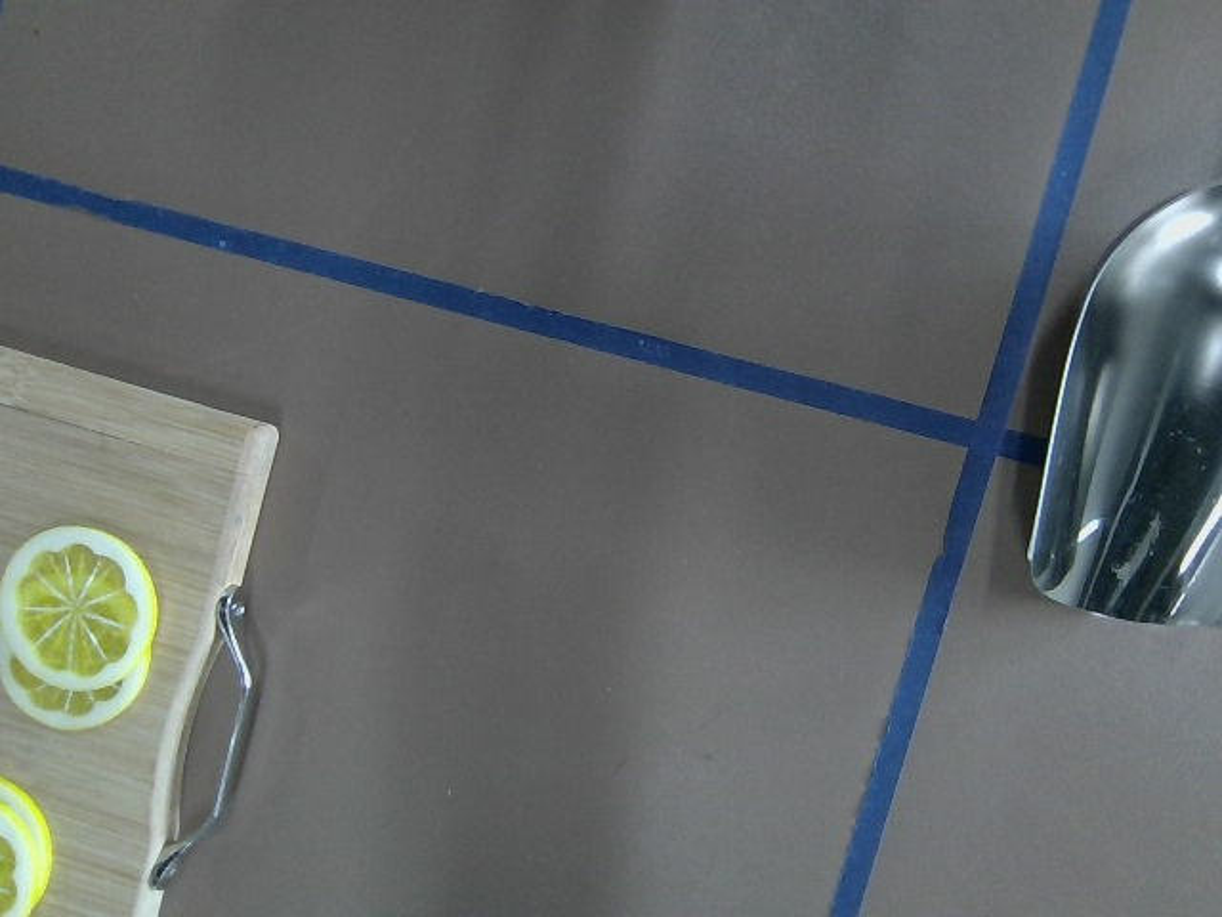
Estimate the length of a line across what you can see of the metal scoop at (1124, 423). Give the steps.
True size ~ 12.6 cm
Endpoints: (1124, 237), (1124, 618)
Size in pixels = 618 - 237 = 381 px
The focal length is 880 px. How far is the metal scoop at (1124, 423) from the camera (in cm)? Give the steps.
Depth = focal length * true size / size in pixels = 880 * 12.6 / 381 = 29.1 cm
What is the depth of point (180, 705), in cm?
32.6
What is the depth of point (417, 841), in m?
0.336
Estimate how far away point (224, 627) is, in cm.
32.7
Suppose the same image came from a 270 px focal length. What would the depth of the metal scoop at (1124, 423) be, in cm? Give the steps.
Depth = focal length * true size / size in pixels = 270 * 12.6 / 381 = 8.9 cm
